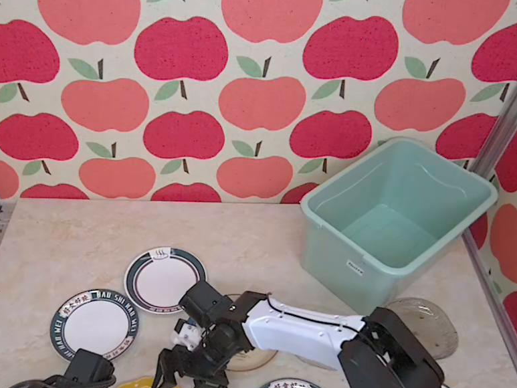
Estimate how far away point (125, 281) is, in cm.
107.1
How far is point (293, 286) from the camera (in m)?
1.082
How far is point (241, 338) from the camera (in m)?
0.722
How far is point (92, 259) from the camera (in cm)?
113.5
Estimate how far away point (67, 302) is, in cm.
103.7
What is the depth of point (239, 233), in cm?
119.1
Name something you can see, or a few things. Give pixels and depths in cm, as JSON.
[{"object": "mint green plastic bin", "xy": [362, 233], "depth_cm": 119.2}]
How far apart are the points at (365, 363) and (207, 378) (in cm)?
34.3
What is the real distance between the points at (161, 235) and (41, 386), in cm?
59.6
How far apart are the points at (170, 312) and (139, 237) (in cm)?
24.0
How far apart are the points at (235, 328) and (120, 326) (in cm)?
36.7
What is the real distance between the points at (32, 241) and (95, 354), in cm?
55.0
